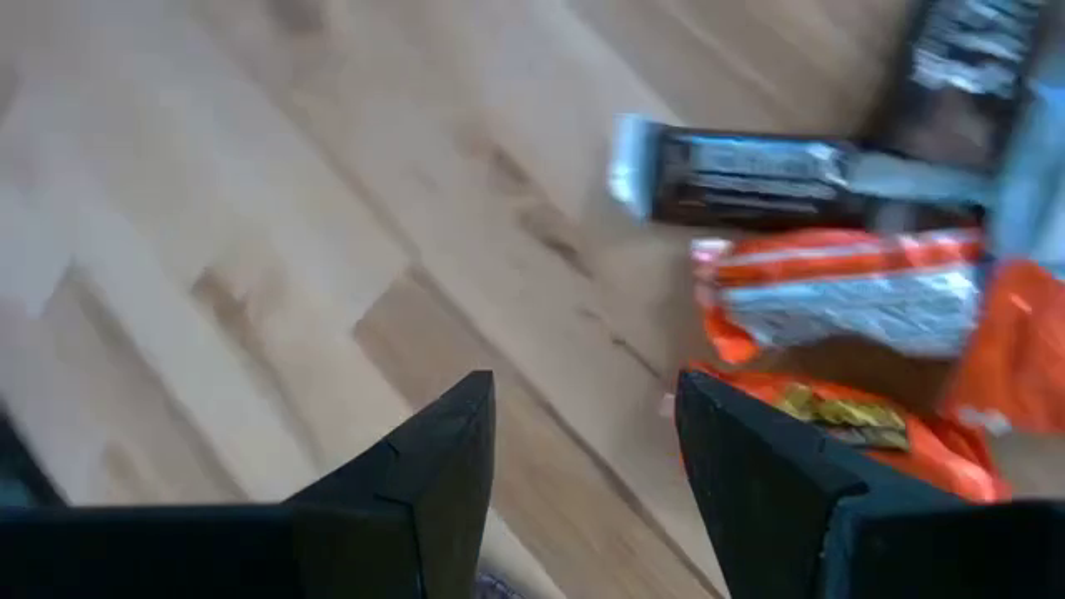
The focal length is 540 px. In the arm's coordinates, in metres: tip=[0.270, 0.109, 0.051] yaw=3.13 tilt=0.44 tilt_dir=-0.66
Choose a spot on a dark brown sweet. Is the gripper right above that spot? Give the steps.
Dark brown sweet: at (751, 170)
Spot straight below the gripper: (648, 341)
Gap right in the image ≈ 0.027 m
Gap up in the image ≈ 0.048 m
Image right, in the arm's axes = (cos(yaw), sin(yaw)) = (cos(3.13), sin(3.13)) = (-1.000, 0.012)
Image up, in the arm's axes = (-sin(yaw), cos(yaw)) = (-0.012, -1.000)
Move = gap right × image right + gap up × image up = 0.027 × (-1.000, 0.012) + 0.048 × (-0.012, -1.000) = (-0.028, -0.048) m
Goal = tip + move = (0.270, 0.109) + (-0.028, -0.048) = (0.242, 0.061) m
Length of the move = √((-0.028)² + (-0.048)²) = 0.056 m
Lined up (within 0.02 m)? 0.056 ≥ 0.02, so no
